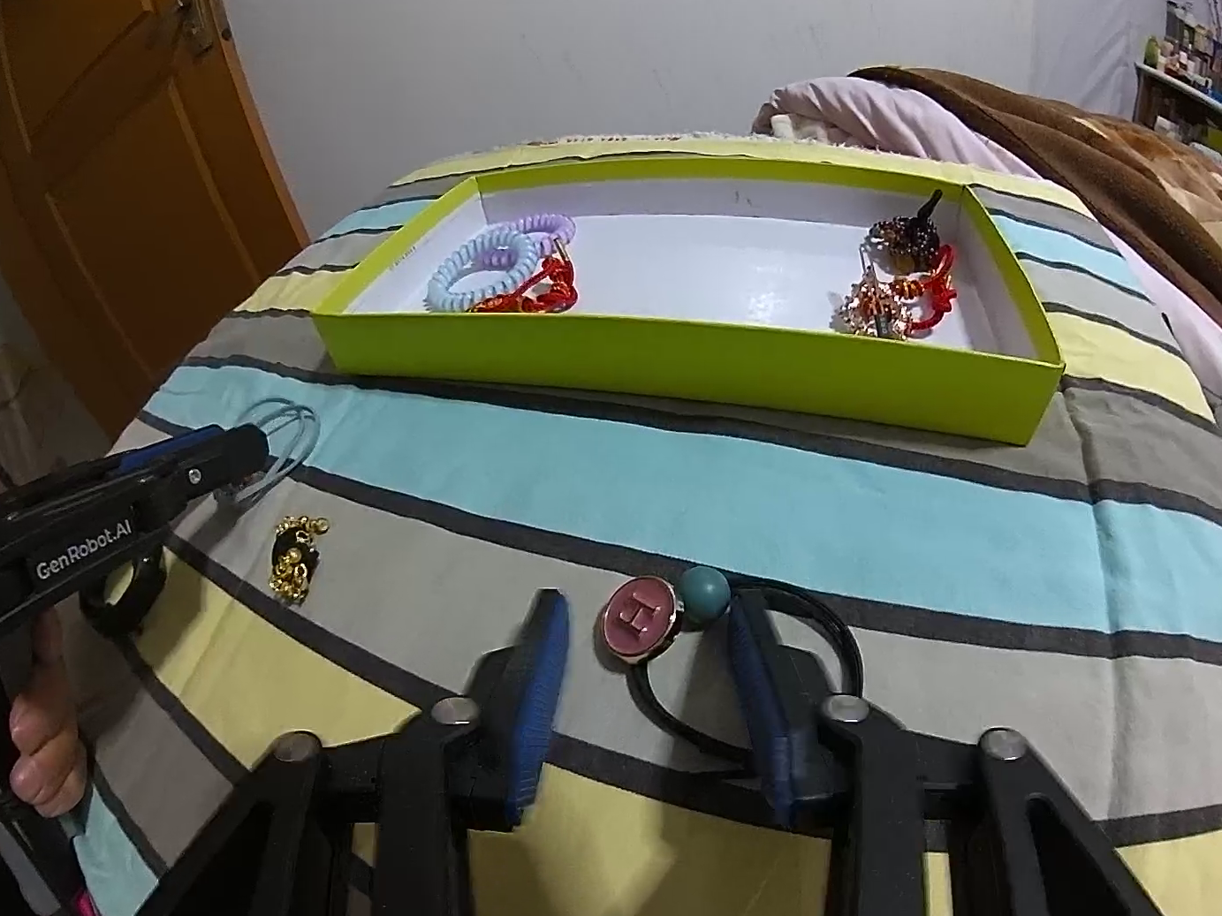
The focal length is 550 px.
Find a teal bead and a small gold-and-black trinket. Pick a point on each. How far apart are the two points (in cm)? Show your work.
Teal bead: at (703, 591), depth: about 12.0 cm
Small gold-and-black trinket: at (299, 558), depth: about 14.1 cm
Offset in the image plane: about 11.8 cm
Depth offset = 14.1 - 12.0 = 2.1 cm
Distance = sqrt(offset in the image plane^2 + depth offset^2) = sqrt(11.8^2 + 2.1^2) = 12.0 cm
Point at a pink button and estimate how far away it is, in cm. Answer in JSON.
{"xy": [641, 617], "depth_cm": 11.8}
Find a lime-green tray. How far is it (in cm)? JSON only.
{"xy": [693, 359], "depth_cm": 15.7}
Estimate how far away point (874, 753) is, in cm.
6.5
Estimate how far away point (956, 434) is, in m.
0.15
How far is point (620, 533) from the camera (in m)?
0.15
